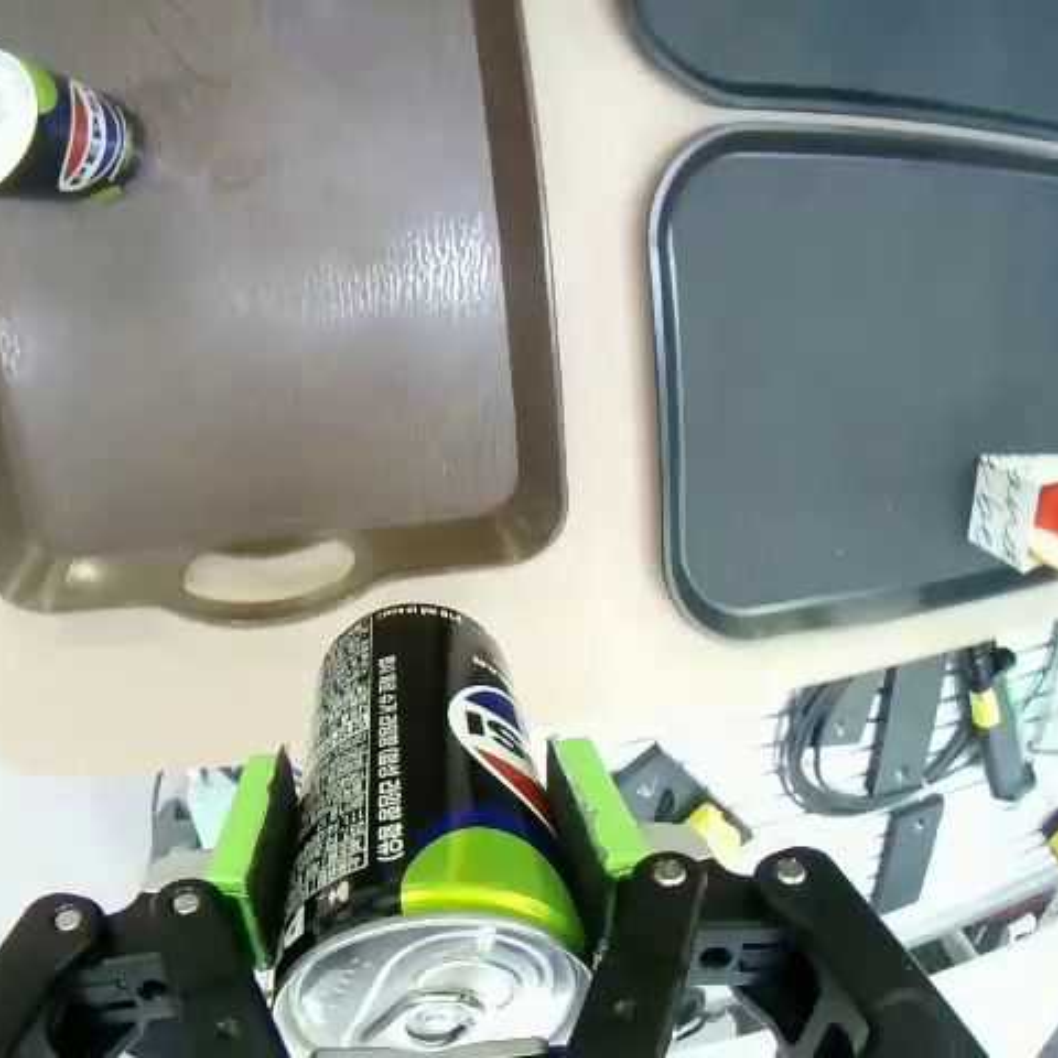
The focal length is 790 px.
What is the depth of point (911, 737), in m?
0.627
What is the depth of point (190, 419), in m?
0.359
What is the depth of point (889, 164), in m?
0.318
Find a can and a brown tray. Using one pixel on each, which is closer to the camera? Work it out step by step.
Can: pixel (435, 935), depth ≈ 9.3 cm
Brown tray: pixel (247, 391), depth ≈ 35.5 cm
Comparison: 9.3 < 35.5
Answer: can
